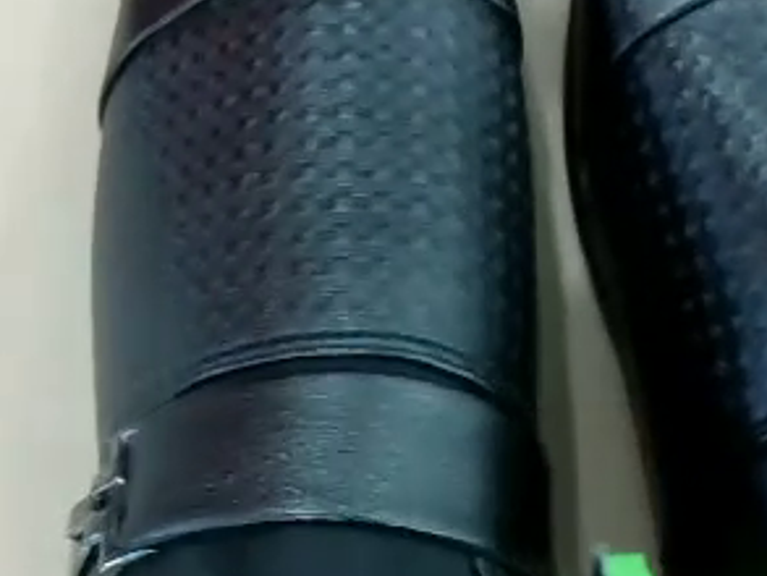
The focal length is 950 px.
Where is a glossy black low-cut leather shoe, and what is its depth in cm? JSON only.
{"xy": [315, 263], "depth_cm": 13.7}
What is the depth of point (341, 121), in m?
0.14
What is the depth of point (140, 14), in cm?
16.1
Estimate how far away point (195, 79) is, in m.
0.15
